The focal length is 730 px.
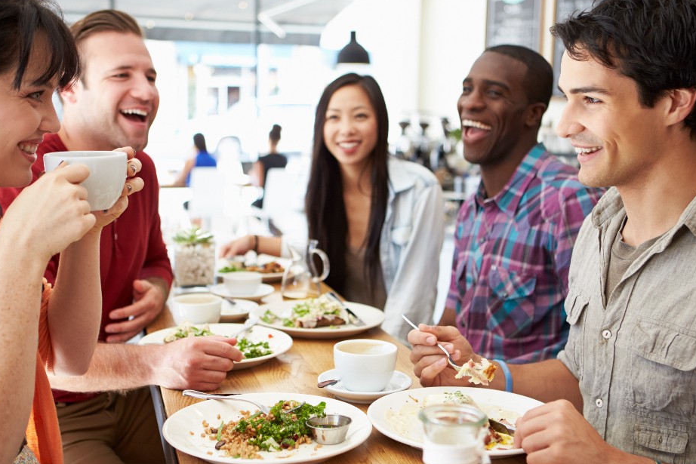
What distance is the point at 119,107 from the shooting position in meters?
2.37

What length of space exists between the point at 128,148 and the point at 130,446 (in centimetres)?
106

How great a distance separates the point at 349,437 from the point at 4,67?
82cm

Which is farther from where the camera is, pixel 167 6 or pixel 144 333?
pixel 167 6

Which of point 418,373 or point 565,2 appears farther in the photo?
point 565,2

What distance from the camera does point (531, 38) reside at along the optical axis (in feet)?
24.1

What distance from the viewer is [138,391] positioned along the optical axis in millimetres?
2242

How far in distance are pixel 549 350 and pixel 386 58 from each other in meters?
7.24

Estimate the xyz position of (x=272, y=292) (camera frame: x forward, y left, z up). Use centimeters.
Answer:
(262, 27, -22)

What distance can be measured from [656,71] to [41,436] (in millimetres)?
1386

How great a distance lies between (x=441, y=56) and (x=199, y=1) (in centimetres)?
292

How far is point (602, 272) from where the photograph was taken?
1588 millimetres

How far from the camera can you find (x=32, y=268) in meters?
1.02

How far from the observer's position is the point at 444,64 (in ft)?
29.0

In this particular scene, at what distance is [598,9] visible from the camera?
60.9 inches

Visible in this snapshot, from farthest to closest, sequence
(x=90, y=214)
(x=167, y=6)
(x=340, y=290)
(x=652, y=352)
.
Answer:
(x=167, y=6) → (x=340, y=290) → (x=652, y=352) → (x=90, y=214)

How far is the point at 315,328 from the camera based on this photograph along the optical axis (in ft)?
6.67

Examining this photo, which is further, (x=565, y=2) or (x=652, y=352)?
(x=565, y=2)

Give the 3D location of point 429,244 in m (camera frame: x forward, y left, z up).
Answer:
(3.03, -0.34, -0.05)

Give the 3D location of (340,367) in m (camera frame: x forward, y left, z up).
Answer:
(1.49, 0.02, -0.28)

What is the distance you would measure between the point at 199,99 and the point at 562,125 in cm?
761

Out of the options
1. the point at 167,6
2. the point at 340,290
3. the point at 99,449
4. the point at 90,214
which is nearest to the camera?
the point at 90,214

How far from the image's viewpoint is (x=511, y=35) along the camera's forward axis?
7590 millimetres
